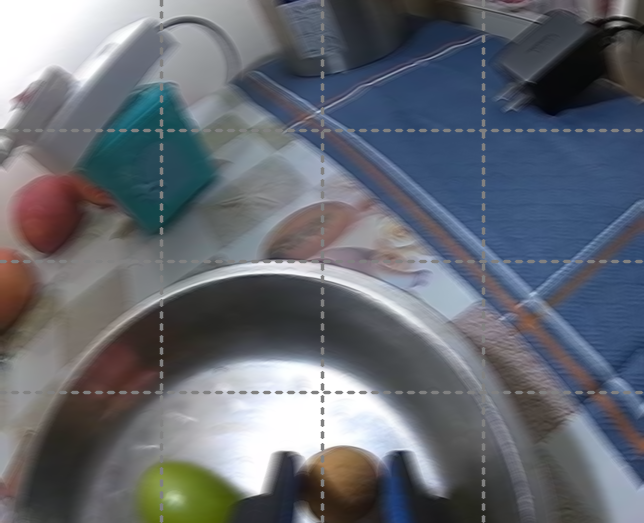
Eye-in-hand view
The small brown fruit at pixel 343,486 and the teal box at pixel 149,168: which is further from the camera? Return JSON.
{"estimate": "teal box"}
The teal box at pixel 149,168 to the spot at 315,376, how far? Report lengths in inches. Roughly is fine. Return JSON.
{"estimate_in": 7}
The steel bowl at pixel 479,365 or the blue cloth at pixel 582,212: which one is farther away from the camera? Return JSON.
{"estimate": "blue cloth"}
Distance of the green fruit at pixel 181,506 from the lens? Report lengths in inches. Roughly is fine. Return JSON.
{"estimate_in": 5}
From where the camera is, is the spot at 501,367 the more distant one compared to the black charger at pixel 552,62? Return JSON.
{"estimate": false}
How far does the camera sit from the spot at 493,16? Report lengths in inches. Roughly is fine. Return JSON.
{"estimate_in": 15}
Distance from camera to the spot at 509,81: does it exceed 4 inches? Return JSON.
{"estimate": true}
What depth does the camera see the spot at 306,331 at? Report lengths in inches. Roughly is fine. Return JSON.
{"estimate_in": 7}
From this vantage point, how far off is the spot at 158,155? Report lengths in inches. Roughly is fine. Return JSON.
{"estimate_in": 10}
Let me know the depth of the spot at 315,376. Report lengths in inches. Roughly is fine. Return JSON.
{"estimate_in": 7}
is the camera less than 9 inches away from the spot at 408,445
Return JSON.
{"estimate": true}
